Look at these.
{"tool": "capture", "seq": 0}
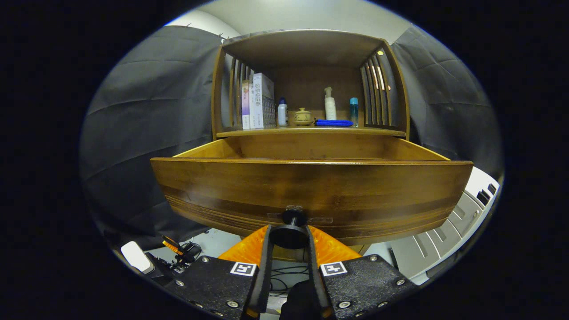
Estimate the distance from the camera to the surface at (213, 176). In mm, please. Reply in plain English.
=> 153 millimetres from the camera.
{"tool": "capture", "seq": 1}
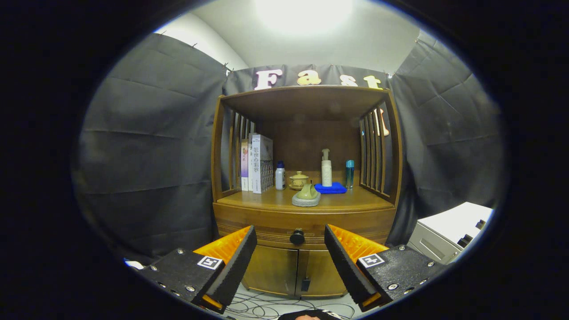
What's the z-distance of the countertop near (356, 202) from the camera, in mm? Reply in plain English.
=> Depth: 389 millimetres.
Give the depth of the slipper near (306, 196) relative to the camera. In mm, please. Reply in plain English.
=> Its depth is about 384 millimetres.
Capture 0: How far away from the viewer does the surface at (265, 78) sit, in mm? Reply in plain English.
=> Its depth is about 470 millimetres.
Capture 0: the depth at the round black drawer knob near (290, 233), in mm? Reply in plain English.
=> The round black drawer knob near (290, 233) sits about 115 millimetres away.
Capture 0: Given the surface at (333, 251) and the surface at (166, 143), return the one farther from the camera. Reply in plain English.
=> The surface at (166, 143) sits farther back.
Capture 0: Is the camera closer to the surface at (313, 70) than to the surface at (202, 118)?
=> Yep
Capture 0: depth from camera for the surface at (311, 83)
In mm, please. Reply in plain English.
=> It's 581 millimetres away.
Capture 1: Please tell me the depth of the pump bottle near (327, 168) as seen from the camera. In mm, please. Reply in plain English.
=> 599 millimetres, roughly.
